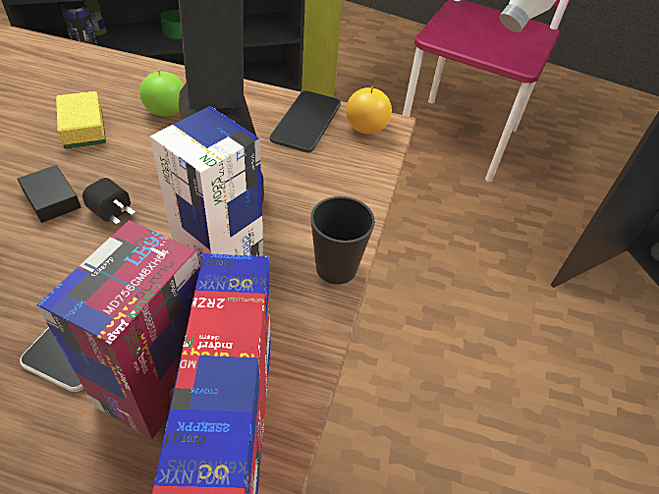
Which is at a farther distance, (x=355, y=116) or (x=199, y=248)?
(x=355, y=116)

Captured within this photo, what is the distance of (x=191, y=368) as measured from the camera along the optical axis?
1.264 feet

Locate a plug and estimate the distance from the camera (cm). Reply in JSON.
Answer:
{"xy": [107, 200], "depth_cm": 65.7}

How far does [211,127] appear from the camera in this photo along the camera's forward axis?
0.493 m

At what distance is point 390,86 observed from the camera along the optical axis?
2491 mm

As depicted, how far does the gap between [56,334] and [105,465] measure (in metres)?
0.145

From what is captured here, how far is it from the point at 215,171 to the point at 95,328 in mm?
162

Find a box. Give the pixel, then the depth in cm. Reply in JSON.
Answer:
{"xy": [211, 184], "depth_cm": 47.2}

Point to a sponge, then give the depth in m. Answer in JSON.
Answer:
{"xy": [80, 120], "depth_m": 0.759}

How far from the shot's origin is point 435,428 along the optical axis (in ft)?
4.653

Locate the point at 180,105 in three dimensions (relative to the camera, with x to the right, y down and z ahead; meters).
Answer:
(-0.175, -0.166, 0.637)

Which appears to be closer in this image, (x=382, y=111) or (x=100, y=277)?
(x=100, y=277)

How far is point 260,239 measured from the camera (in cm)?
58.7

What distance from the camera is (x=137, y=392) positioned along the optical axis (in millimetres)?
443

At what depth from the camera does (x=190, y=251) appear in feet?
1.438

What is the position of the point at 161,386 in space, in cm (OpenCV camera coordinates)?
(-14.9, 12.3, 47.9)

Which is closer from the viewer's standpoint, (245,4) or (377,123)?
(377,123)

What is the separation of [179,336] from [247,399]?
127 millimetres

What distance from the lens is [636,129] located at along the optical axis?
2413 millimetres

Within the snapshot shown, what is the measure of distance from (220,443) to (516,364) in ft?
4.509
